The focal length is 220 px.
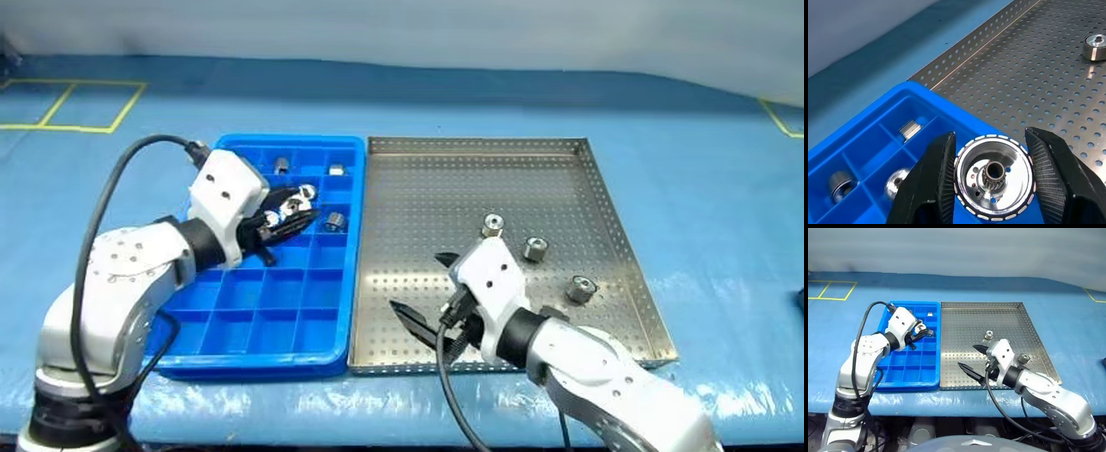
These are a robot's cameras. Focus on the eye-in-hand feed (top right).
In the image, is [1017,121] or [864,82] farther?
[864,82]

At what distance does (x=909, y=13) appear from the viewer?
1.722 feet

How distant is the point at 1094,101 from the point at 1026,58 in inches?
5.03

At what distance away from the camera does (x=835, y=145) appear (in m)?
0.257

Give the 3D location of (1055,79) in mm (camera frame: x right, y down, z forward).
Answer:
(137, -45, 302)

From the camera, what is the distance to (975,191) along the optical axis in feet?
0.314

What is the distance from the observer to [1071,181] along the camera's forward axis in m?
0.064

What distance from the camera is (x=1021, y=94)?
0.994ft

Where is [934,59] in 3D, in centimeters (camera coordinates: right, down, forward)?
(-3.5, -8.5, 35.9)

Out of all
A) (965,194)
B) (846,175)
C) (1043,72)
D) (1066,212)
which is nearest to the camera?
(1066,212)

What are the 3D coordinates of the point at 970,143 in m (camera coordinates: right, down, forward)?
(0.006, 0.014, 0.101)

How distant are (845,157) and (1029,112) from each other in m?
0.222

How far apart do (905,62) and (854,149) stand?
0.219 m

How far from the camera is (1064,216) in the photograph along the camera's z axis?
0.065m

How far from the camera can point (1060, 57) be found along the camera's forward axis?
328 millimetres

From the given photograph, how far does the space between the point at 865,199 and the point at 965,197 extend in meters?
0.177

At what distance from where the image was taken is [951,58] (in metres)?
0.375

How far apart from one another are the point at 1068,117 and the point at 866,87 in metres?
0.338

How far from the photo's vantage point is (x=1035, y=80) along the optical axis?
1.032 ft

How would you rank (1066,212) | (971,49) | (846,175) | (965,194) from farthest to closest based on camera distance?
(971,49) > (846,175) > (965,194) > (1066,212)

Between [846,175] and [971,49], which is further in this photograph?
[971,49]

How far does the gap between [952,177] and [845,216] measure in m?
0.187

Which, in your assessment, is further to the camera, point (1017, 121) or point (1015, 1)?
point (1015, 1)
